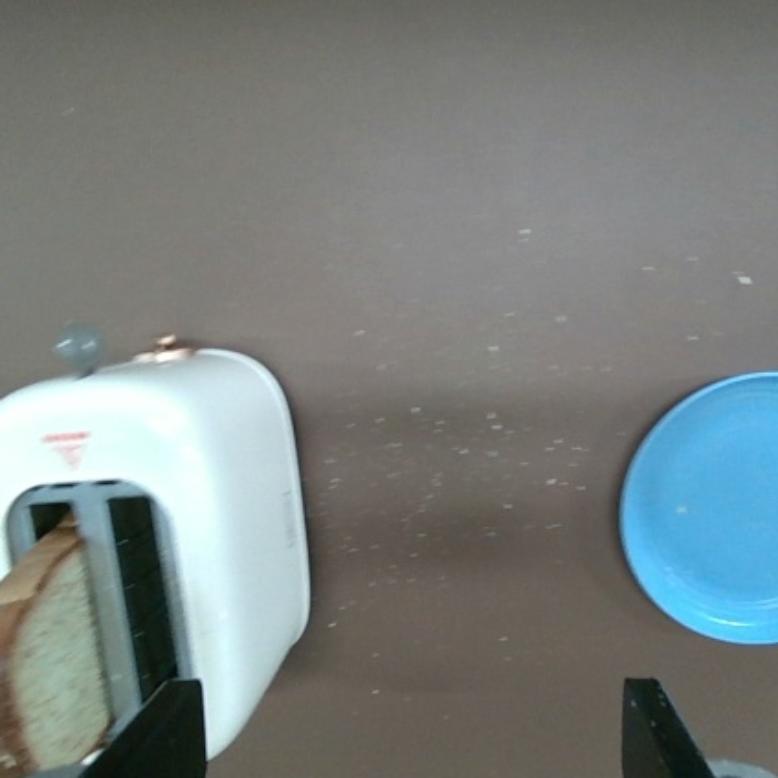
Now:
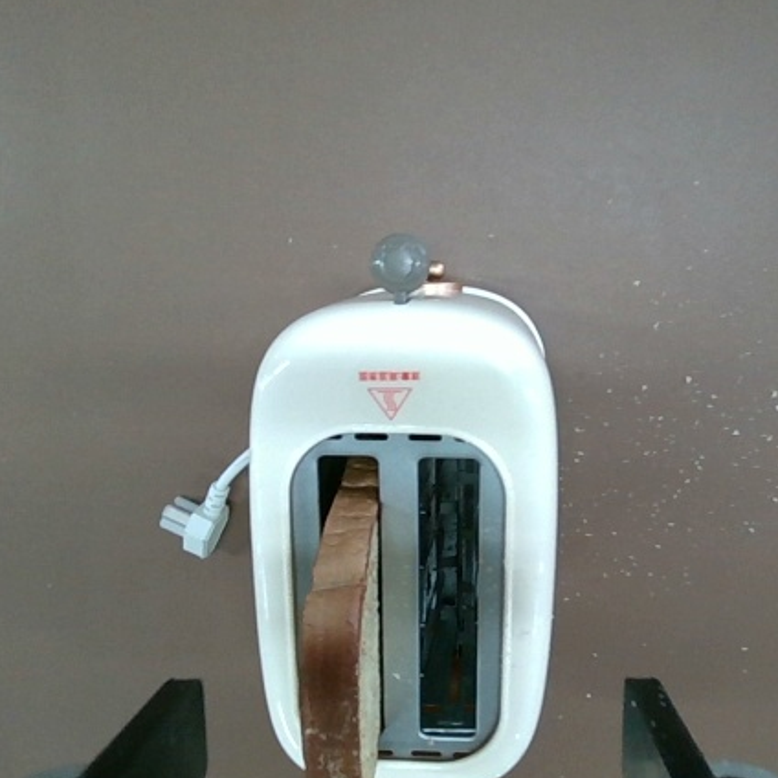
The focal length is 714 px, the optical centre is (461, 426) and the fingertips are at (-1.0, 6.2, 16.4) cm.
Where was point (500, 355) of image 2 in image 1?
[152, 413]
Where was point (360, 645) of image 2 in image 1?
[16, 649]
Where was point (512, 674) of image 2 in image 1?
[202, 667]
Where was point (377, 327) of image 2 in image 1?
[57, 399]
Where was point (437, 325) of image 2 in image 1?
[103, 394]
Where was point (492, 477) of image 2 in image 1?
[159, 510]
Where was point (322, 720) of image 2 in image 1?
out of view
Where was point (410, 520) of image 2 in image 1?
[106, 549]
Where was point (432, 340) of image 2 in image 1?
[97, 406]
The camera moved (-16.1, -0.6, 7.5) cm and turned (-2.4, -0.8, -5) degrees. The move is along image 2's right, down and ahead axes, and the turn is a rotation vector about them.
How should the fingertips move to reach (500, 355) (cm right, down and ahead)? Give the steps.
In image 1: (152, 413)
Lens distortion: small
Corrected for the turn = (152, 413) rotated by (2.4, 0.8, 5) degrees = (167, 357)
Disparity in x = 167 - 500 = -333 px
Pixels from centre = 167 - 461 = -294 px
Depth = (focal length · move right - pixels from centre · move ahead) / disparity = (714 · (-16.1) - (-294) · 7.5) / (-333) = (-11495.4 - (-2205)) / (-333) = -9290.4 / (-333) = 27.9 cm
Right of the camera = (x - centre x) · depth / focal length = (500 - 461) · 27.9 / 714 = 1.5 cm
Down from the camera = (y - centre y) · depth / focal length = (355 - 426) · 27.9 / 714 = -2.8 cm
From the fingertips = (right, down, depth) - fingertips = (1.5, -2.8, 27.9) - (-1.0, 6.2, 16.4) = (2.5, -9.0, 11.5) cm
Between the fingers? no
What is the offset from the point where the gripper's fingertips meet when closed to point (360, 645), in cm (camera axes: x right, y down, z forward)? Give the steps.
In image 1: (16, 649)
Lens distortion: small
Corrected for the turn = (16, 649) rotated by (2.4, 0.8, 5) degrees = (18, 577)
Disparity in x = 18 - 360 = -342 px
Pixels from centre = 18 - 461 = -443 px
Depth = (focal length · move right - pixels from centre · move ahead) / disparity = (714 · (-16.1) - (-443) · 7.5) / (-342) = (-11495.4 - (-3322.5)) / (-342) = -8172.9 / (-342) = 23.9 cm
Right of the camera = (x - centre x) · depth / focal length = (360 - 461) · 23.9 / 714 = -3.4 cm
Down from the camera = (y - centre y) · depth / focal length = (645 - 426) · 23.9 / 714 = 7.3 cm
From the fingertips = (right, down, depth) - fingertips = (-3.4, 7.3, 23.9) - (-1.0, 6.2, 16.4) = (-2.4, 1.1, 7.5) cm
Between the fingers? no
